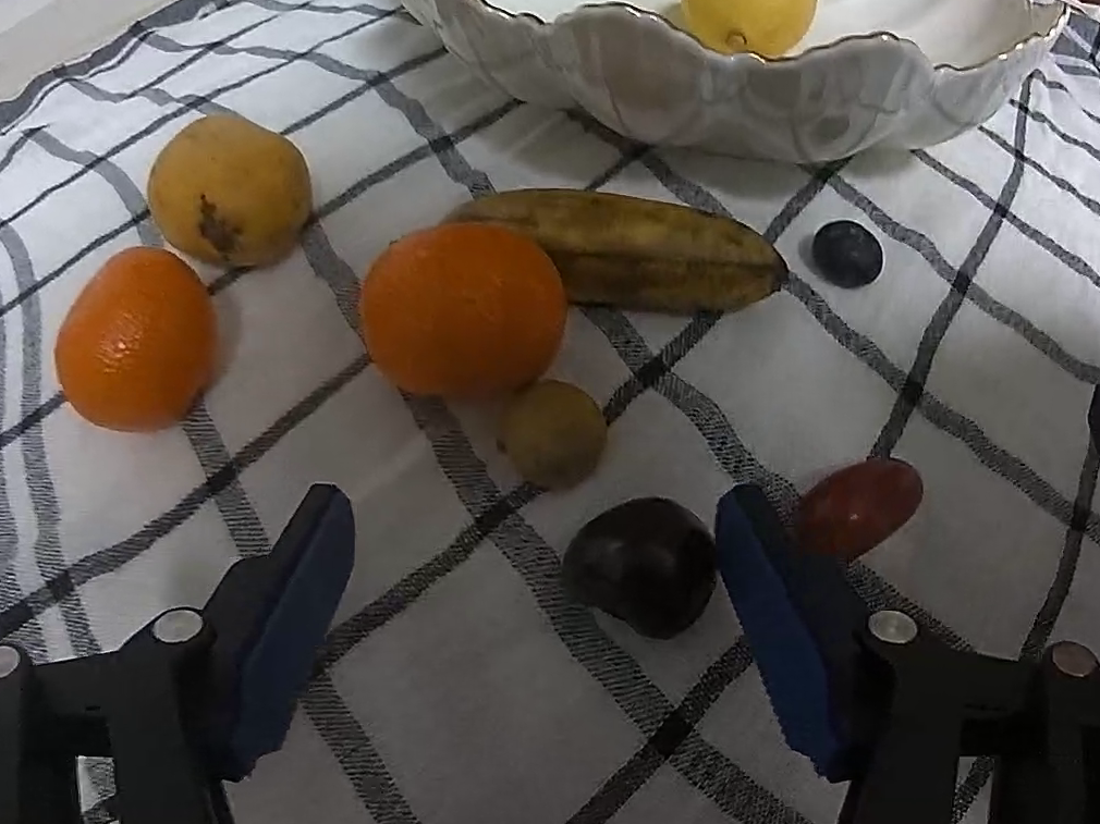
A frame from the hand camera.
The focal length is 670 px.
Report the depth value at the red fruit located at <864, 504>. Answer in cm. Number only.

12.2

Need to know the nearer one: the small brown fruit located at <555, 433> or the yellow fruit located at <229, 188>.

small brown fruit

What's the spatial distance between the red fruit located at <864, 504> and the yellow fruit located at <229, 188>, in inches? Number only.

6.9

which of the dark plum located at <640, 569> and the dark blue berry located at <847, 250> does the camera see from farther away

dark blue berry

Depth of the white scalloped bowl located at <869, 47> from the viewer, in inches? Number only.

5.2

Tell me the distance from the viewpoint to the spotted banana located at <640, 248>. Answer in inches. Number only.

6.3

